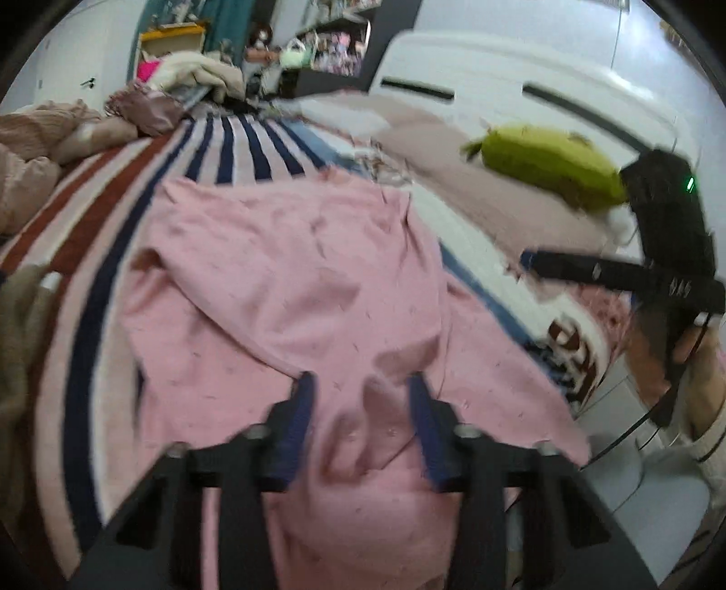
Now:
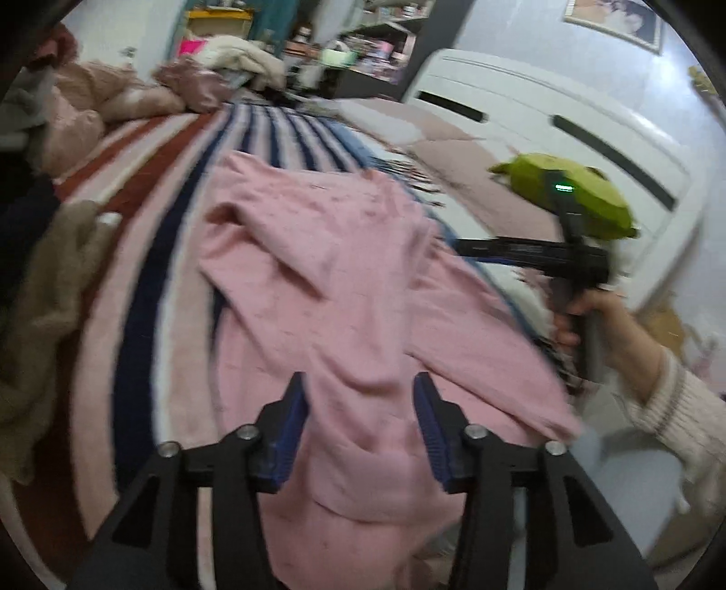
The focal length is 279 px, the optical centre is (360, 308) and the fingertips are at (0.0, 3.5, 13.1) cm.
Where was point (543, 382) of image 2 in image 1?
[540, 395]
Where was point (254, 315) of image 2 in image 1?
[170, 382]
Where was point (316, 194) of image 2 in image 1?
[255, 213]
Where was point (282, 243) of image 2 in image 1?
[198, 286]
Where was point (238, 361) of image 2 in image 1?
[158, 438]
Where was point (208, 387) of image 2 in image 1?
[134, 467]
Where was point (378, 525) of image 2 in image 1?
out of view
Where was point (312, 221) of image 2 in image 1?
[244, 247]
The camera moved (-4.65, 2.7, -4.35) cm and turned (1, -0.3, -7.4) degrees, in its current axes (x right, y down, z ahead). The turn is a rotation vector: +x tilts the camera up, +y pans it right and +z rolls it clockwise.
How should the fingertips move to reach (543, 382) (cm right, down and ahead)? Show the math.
In image 1: (540, 395)
Lens distortion: too large to triangulate
Depth ≈ 21.4 cm
Right of the camera ≈ 17.1 cm
Down from the camera ≈ 6.9 cm
Offset = (right, down, depth) − fingertips = (17.1, 6.9, 21.4) − (0.0, 3.5, 13.1) = (17.1, 3.4, 8.3) cm
Between the fingers? no
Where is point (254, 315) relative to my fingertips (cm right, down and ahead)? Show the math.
In image 1: (170, 382)
Lens distortion: too large to triangulate
Depth ≈ 17.6 cm
Right of the camera ≈ -7.0 cm
Down from the camera ≈ 0.5 cm
Offset = (right, down, depth) − fingertips = (-7.0, 0.5, 17.6) − (0.0, 3.5, 13.1) = (-7.0, -3.0, 4.5) cm
Between the fingers? no
